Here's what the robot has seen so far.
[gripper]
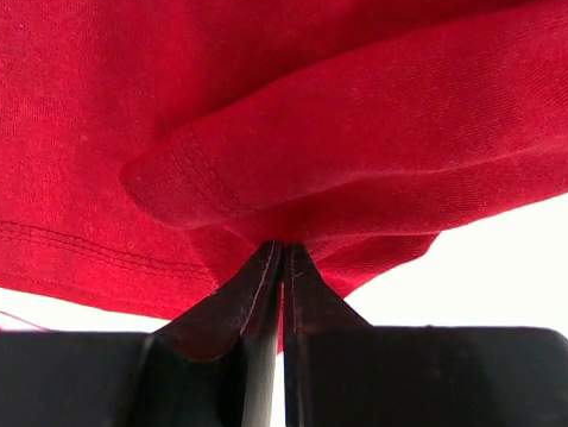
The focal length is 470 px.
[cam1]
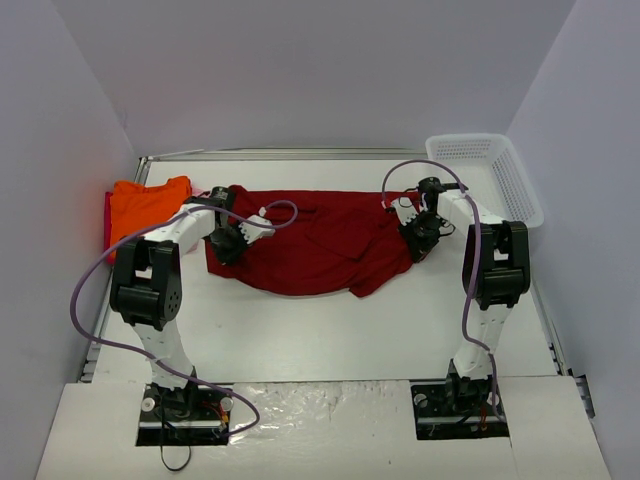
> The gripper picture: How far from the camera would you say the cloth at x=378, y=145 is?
Roughly 12 cm from the viewpoint.
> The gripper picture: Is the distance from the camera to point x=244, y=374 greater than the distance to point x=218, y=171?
Nope
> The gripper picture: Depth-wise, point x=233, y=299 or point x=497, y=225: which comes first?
Point x=233, y=299 is the nearer one.
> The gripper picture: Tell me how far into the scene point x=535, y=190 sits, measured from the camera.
13 cm or so.
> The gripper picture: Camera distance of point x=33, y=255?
Its depth is about 17 cm.
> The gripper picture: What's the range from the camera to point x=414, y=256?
Point x=414, y=256 sits about 16 cm away.
